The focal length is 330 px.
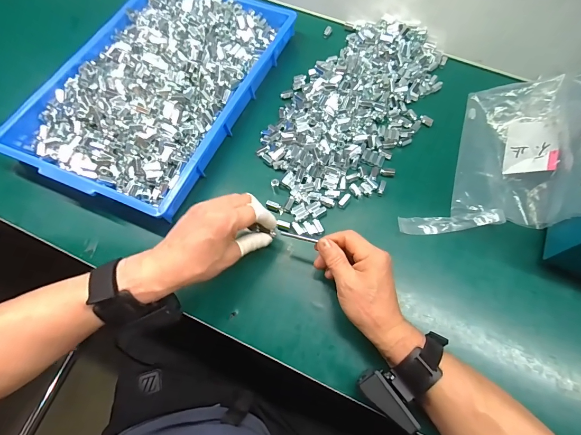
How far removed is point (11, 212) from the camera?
1.656 ft

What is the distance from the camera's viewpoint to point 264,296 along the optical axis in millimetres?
429

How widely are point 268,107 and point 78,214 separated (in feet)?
1.039

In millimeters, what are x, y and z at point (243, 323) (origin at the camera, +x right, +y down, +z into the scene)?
(-56, 132, 413)

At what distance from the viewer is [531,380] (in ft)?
1.141

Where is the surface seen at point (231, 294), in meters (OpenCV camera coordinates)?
(-0.074, 0.099, 0.430)

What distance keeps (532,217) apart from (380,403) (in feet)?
1.063

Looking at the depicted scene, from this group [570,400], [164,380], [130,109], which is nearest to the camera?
[570,400]

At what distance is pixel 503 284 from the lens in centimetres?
39.7

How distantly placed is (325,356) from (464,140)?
38.0 cm

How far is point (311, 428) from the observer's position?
1.582 feet

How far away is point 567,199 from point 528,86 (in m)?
0.200

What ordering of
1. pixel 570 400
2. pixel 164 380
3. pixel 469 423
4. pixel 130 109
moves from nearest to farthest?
pixel 469 423
pixel 570 400
pixel 130 109
pixel 164 380

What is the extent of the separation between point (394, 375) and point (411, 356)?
0.033 m

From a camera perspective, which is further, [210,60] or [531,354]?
[210,60]

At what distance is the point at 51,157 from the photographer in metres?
0.500

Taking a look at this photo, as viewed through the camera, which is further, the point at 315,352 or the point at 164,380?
the point at 164,380

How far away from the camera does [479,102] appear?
503mm

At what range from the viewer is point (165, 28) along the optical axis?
54.7 cm

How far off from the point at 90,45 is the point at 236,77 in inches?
10.28

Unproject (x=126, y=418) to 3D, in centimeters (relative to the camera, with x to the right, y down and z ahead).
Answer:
(-25.2, 31.4, 53.7)

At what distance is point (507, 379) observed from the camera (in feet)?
1.157

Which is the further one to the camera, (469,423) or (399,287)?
(399,287)
